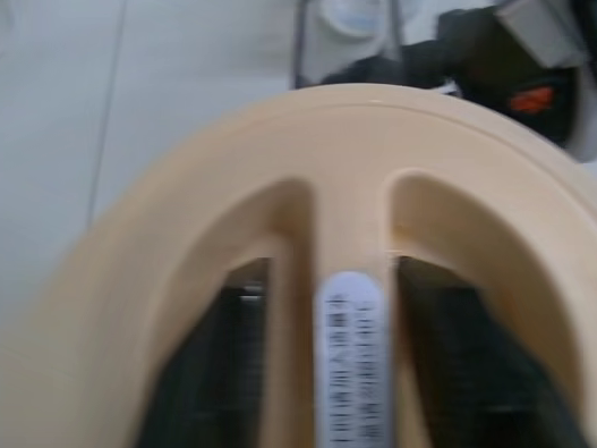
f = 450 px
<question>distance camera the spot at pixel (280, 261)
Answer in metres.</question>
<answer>about 0.11 metres</answer>
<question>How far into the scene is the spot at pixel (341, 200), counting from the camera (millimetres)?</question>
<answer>about 103 millimetres</answer>
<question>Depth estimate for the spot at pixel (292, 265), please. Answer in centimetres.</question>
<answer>about 11 centimetres</answer>
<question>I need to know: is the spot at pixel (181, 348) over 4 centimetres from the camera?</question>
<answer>yes</answer>
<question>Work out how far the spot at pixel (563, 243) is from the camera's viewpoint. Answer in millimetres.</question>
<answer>about 101 millimetres</answer>
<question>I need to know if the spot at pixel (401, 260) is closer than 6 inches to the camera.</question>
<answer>yes</answer>
